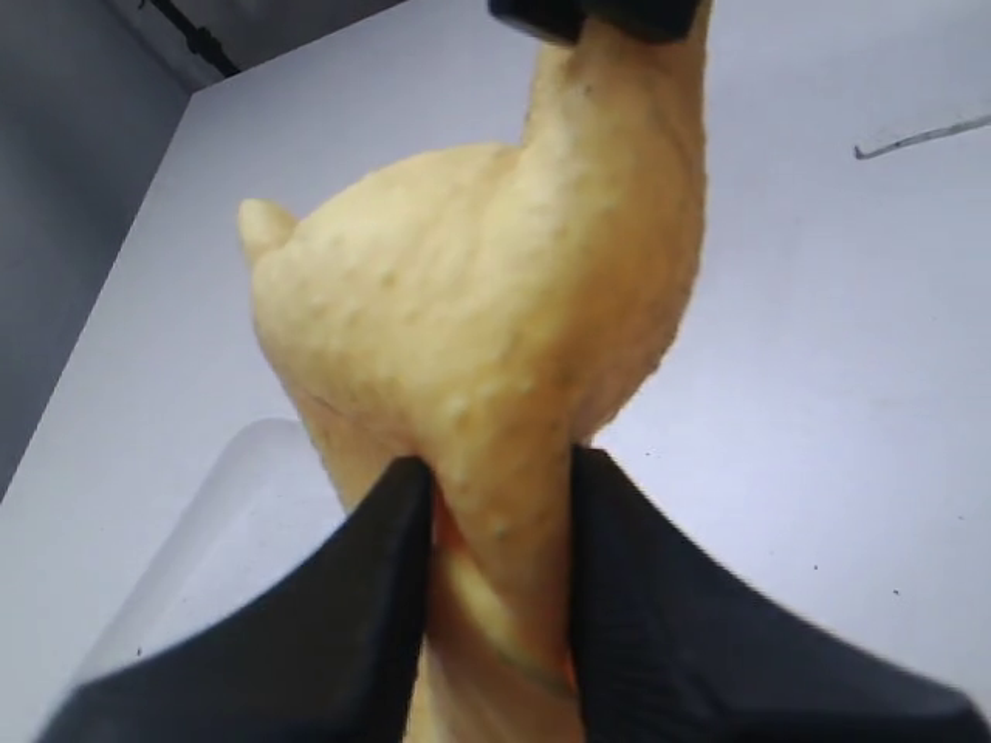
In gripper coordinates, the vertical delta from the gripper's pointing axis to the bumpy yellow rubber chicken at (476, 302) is 2 inches up.
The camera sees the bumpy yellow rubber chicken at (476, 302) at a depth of 3 inches.
